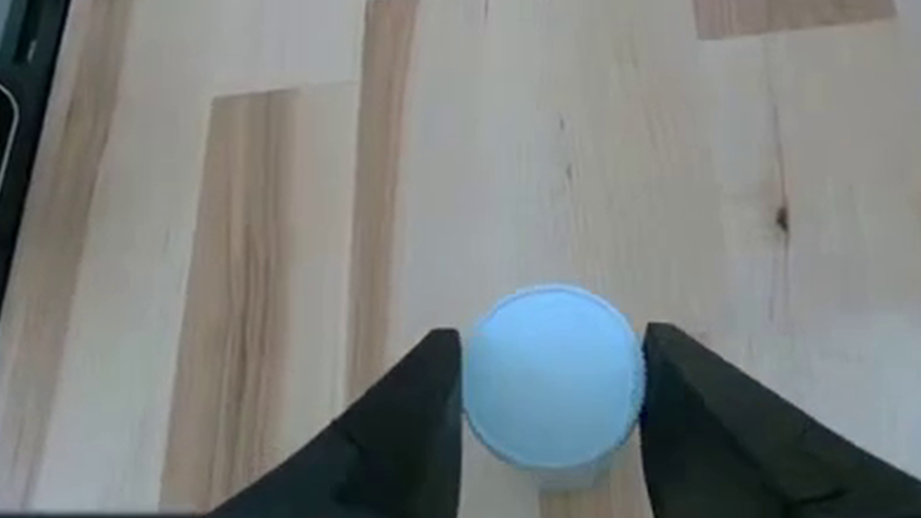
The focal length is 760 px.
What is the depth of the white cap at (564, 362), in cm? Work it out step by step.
True size ≈ 2.6 cm
Edges: (499, 457), (606, 302)
Size in the image = √((606 − 499)² + (457 − 302)²) = 188 px
Depth = focal length × true size / size in the image = 760 × 2.6 / 188 = 10.5 cm
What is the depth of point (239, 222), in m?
0.198
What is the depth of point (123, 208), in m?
0.207
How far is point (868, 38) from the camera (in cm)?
18.1
